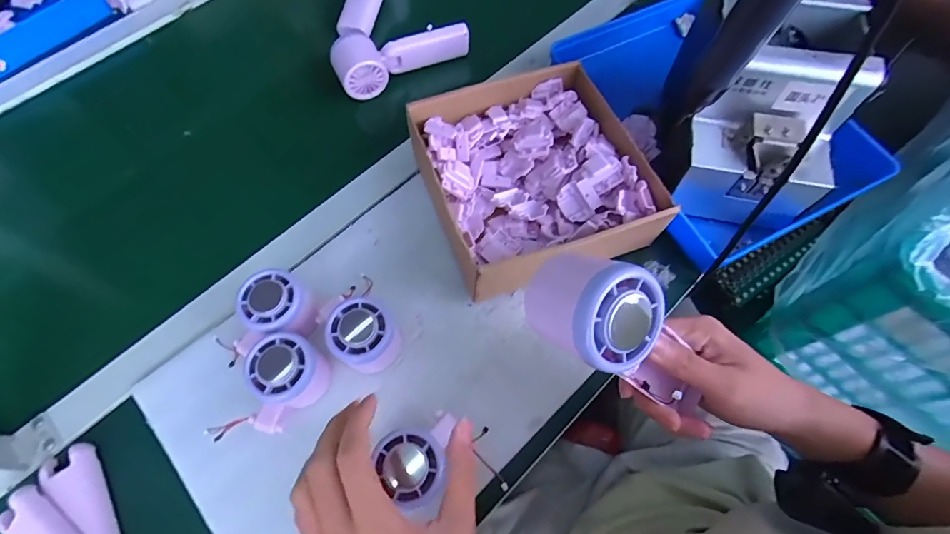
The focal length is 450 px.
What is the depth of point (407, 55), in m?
0.536
